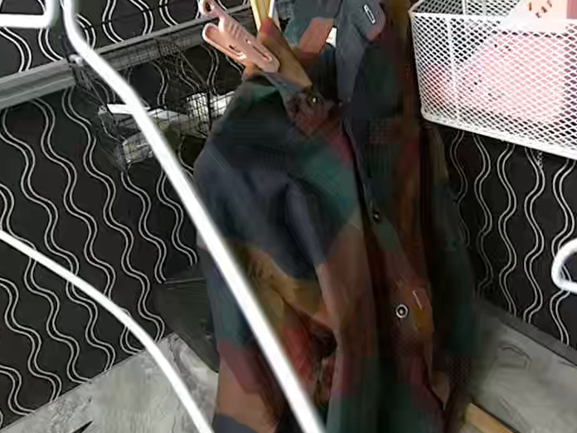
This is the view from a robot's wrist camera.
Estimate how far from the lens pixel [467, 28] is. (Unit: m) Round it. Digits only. 0.48
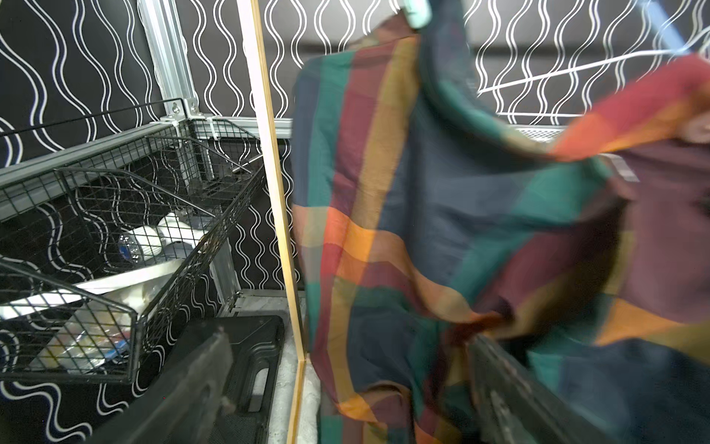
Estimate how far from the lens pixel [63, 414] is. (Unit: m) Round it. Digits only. 0.27
